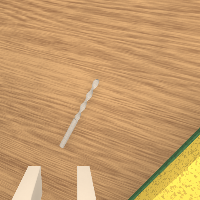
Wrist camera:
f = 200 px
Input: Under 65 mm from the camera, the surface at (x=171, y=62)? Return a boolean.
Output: false
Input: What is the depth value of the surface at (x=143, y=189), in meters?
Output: Somewhere near 0.130 m.
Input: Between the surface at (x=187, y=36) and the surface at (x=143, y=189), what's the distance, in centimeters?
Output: Around 9.3 cm.
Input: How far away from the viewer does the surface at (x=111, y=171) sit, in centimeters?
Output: Approximately 14.2 cm.
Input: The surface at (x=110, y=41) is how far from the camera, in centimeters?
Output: Roughly 12.0 cm.
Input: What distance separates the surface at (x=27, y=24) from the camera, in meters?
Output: About 0.130 m.
